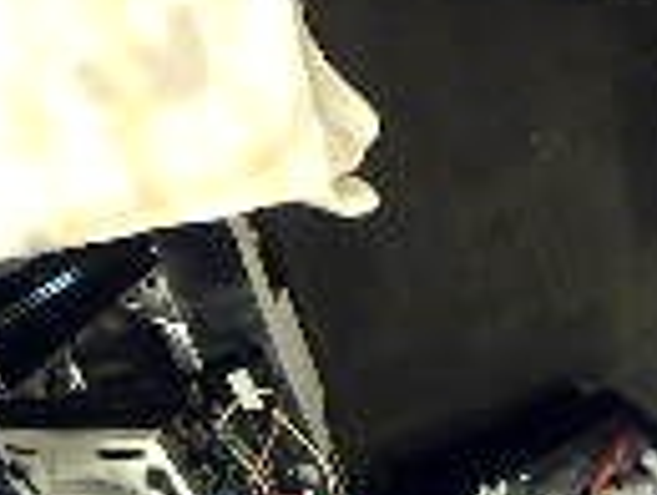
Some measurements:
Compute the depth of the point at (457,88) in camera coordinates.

75.4 centimeters

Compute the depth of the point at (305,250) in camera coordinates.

85.0 centimeters

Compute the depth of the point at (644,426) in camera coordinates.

71.0 centimeters

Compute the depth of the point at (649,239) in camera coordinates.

87.7 centimeters

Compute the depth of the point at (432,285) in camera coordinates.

88.3 centimeters

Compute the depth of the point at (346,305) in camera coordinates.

89.2 centimeters

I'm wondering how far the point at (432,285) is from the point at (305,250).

30.4 centimeters

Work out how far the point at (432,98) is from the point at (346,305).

50.7 centimeters

